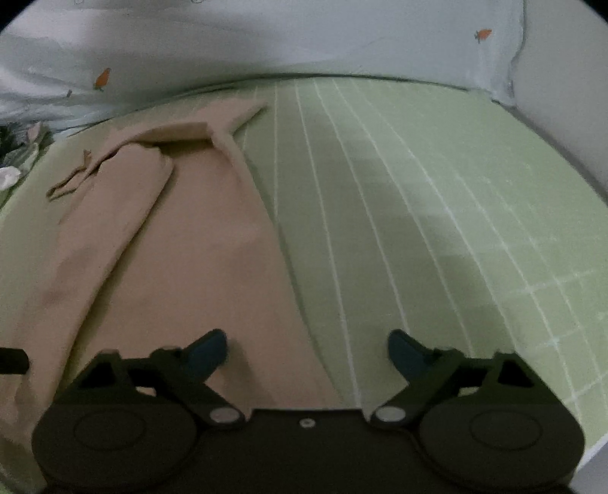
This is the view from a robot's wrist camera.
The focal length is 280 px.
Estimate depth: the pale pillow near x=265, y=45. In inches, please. That's 16.6 inches.
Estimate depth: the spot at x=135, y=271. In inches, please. That's 7.6 inches.
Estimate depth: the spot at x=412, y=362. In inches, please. That's 4.2 inches.
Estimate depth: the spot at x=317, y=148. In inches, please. That's 11.9 inches.
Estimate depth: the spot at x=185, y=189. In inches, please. That's 10.2 inches.
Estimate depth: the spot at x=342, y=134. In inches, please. That's 12.8 inches.
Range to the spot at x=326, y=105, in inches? It's 15.7 inches away.
